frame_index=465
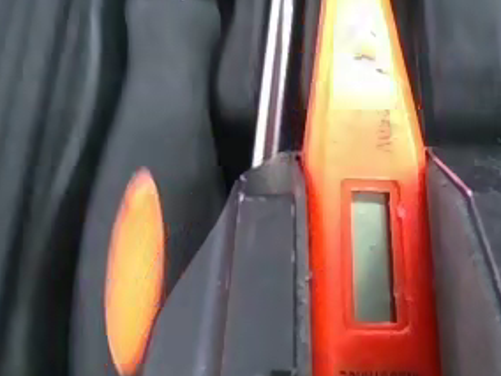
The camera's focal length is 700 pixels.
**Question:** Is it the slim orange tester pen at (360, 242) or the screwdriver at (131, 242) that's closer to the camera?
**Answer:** slim orange tester pen

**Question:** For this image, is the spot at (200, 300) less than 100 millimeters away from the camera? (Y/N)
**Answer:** Y

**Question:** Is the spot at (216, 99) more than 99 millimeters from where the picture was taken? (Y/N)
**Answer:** Y

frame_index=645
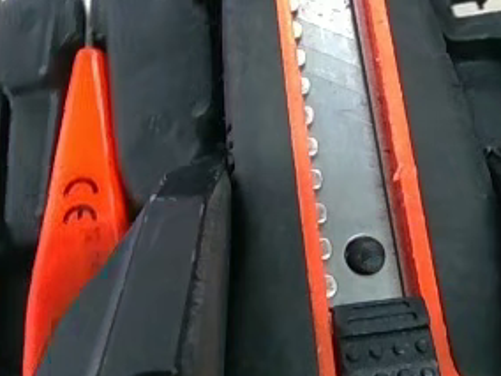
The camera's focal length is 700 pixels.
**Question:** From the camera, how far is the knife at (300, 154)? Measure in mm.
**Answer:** 92

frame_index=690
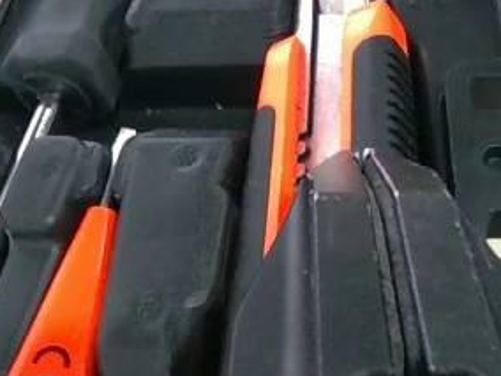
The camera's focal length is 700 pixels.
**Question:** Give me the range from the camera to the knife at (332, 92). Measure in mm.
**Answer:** 123

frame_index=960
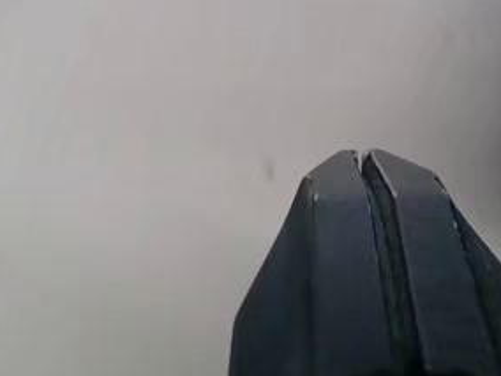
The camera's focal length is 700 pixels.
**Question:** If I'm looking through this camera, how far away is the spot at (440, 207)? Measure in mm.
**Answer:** 74

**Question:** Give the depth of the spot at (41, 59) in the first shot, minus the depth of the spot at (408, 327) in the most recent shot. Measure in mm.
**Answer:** 64

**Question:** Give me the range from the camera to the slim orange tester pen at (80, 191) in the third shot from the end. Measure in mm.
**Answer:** 116

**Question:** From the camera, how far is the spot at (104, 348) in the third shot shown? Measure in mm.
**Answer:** 109

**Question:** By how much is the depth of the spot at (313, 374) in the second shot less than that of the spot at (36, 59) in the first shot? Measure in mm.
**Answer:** 48

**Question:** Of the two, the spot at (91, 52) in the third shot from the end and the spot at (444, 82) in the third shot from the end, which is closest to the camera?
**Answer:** spot at (444, 82) in the third shot from the end

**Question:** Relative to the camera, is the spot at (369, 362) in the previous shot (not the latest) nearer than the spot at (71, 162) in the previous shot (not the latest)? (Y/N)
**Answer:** Y

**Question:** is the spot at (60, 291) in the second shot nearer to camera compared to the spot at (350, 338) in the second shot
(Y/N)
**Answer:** N

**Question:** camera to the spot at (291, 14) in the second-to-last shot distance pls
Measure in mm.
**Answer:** 147

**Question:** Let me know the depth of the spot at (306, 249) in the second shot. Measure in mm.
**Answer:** 86

